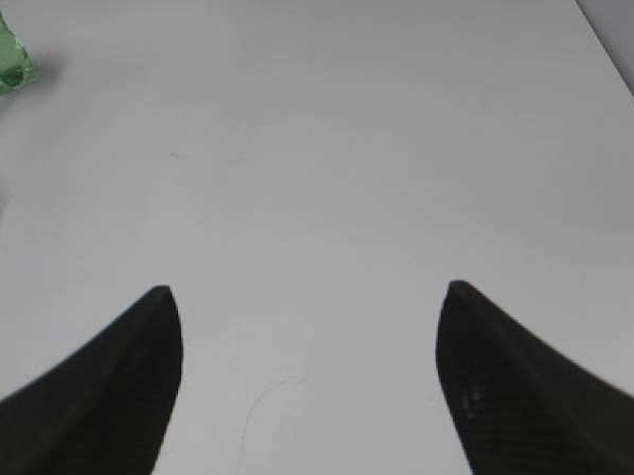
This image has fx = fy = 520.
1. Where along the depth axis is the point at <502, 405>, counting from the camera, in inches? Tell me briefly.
Maybe 3.6 inches.
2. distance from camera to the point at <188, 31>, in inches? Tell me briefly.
19.4 inches, roughly.
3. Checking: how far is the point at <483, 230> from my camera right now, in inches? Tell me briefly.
About 12.7 inches.
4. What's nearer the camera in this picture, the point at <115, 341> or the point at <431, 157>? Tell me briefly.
The point at <115, 341> is nearer the lens.
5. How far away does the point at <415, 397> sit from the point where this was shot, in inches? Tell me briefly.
Maybe 10.2 inches.
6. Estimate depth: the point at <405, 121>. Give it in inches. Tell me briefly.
Depth: 15.6 inches.
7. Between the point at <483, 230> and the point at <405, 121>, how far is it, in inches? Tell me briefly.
My estimate is 4.6 inches.
